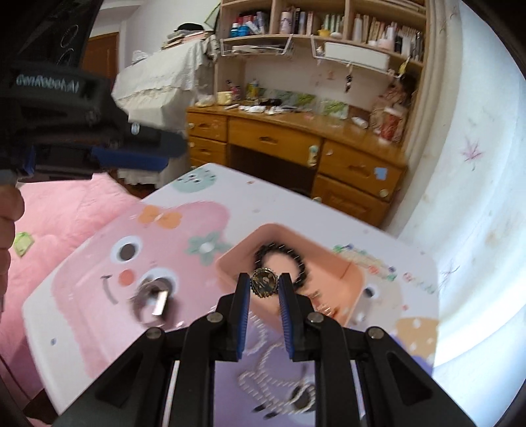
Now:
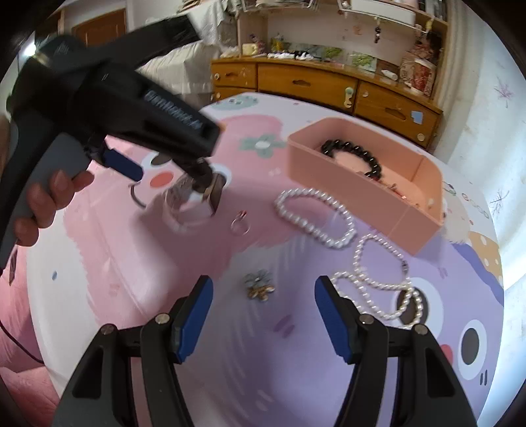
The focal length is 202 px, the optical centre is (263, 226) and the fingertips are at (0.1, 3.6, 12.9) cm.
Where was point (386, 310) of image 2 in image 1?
[282, 399]
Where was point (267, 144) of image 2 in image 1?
[210, 247]
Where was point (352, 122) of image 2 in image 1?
[287, 228]
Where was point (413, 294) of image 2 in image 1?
[307, 389]
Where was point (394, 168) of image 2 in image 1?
[325, 267]
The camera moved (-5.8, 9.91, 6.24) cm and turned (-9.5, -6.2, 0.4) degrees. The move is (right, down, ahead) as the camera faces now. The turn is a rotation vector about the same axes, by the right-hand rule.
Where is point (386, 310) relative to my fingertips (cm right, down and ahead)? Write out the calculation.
Same point in image 1: (282, 399)
Lens distortion: too large to triangulate
Depth: about 13.0 cm
Right of the camera: about 9.9 cm
Down from the camera: about 6.8 cm
From the fingertips = (right, down, depth) - fingertips = (9.9, 6.8, 13.0) - (0.1, 3.6, 12.9) = (9.8, 3.2, 0.1) cm
Between the fingers? no
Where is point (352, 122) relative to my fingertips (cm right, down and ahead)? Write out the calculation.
Same point in image 1: (287, 228)
Lens distortion: too large to triangulate
Depth: about 23.8 cm
Right of the camera: about 12.5 cm
Down from the camera: about -14.8 cm
From the fingertips = (right, down, depth) - fingertips = (12.5, -14.8, 23.8) - (0.1, 3.6, 12.9) = (12.4, -18.4, 10.9) cm
Between the fingers? no
